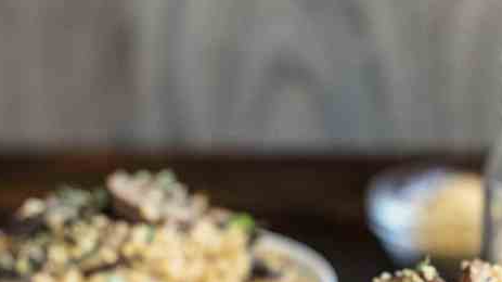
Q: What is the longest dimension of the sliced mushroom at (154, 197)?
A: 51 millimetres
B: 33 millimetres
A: B
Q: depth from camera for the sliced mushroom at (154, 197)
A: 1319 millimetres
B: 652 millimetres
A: B
